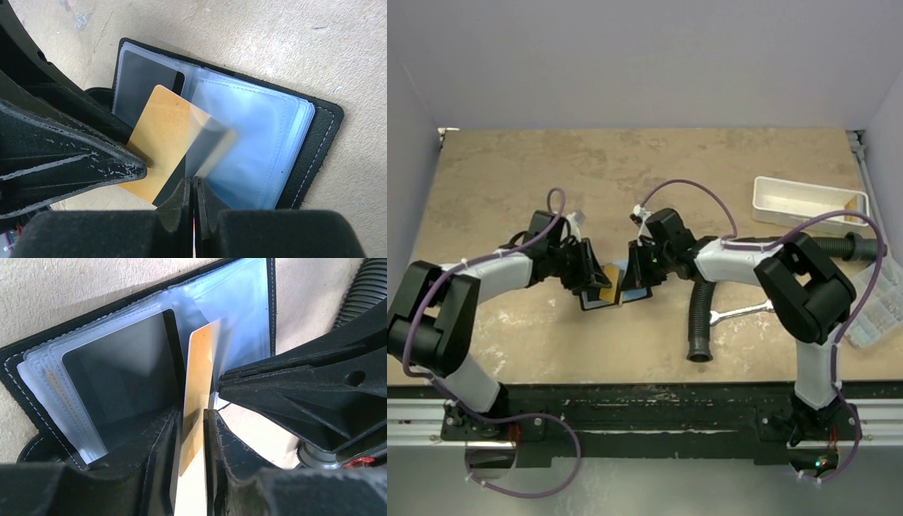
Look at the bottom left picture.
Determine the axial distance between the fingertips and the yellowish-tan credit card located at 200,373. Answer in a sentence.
In the pointing direction, the distance still to close between the jaws and the yellowish-tan credit card located at 200,373 is 1.4 cm.
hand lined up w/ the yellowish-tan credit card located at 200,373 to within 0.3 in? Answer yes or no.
No.
